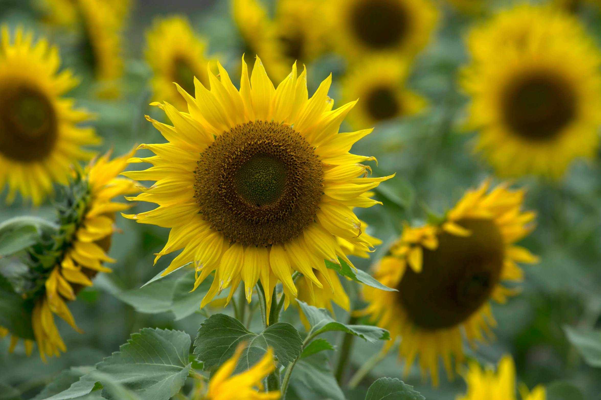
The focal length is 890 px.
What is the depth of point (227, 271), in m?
0.697
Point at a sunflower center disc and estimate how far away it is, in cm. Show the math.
Pixel: (259, 183)
Edge pixels: (196, 192), (322, 174)
Span in the image = sqrt((322 - 196)^2 + (192 - 174)^2) = 127 px
Physical span ≈ 10.2 cm
Depth = focal length * physical span / span in the image = 890 * 10.2 / 127 = 71.5 cm
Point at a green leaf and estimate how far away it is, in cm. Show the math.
Pixel: (235, 333)
Edge pixels: (194, 342), (301, 343)
Span in the image = sqrt((301 - 194)^2 + (343 - 342)^2) = 107 px
Physical span ≈ 8.1 cm
Depth = focal length * physical span / span in the image = 890 * 8.1 / 107 = 67.4 cm
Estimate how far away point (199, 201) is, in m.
0.713
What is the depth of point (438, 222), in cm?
90.5
